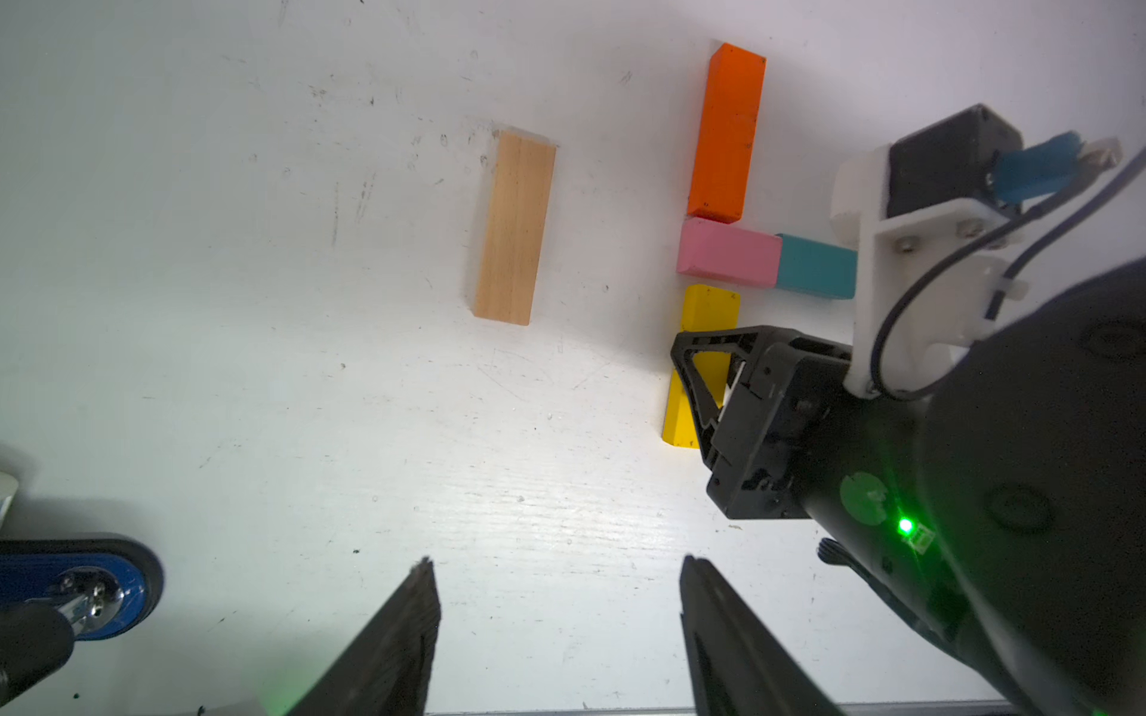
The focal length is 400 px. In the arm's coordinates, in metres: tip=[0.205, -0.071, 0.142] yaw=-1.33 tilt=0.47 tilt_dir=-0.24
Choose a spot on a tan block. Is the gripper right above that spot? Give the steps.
Tan block: pixel (514, 225)
Spot straight below the gripper: (514, 435)
Offset right in the image ≈ 0.000 m
Offset up in the image ≈ 0.106 m
Image right, in the arm's axes = (cos(yaw), sin(yaw)) = (cos(-1.33), sin(-1.33)) = (0.238, -0.971)
Image up, in the arm's axes = (-sin(yaw), cos(yaw)) = (0.971, 0.238)
Move = offset right · image right + offset up · image up = 0.000 · (0.238, -0.971) + 0.106 · (0.971, 0.238) = (0.103, 0.025) m
New position = tip + move = (0.205, -0.071) + (0.103, 0.025) = (0.308, -0.046) m
Distance to move = √(0.103² + 0.025²) = 0.106 m
Lined up (within 0.02 m)? 0.106 ≥ 0.02, so no
